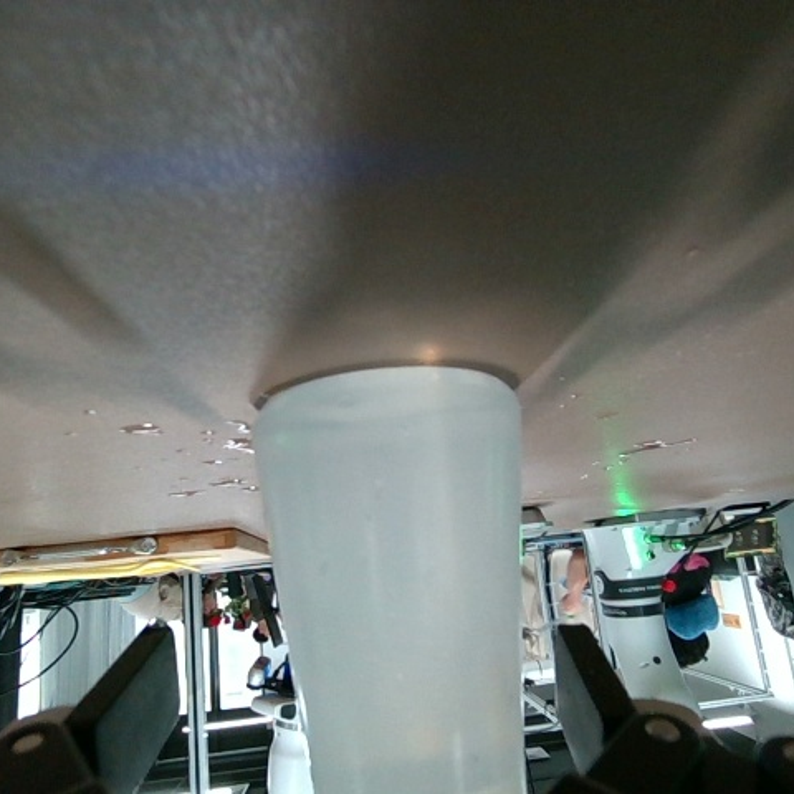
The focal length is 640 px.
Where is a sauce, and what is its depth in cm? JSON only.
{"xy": [392, 579], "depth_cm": 14.0}
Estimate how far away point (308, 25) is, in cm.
5.4
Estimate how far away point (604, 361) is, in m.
0.163
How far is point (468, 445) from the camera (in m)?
0.148
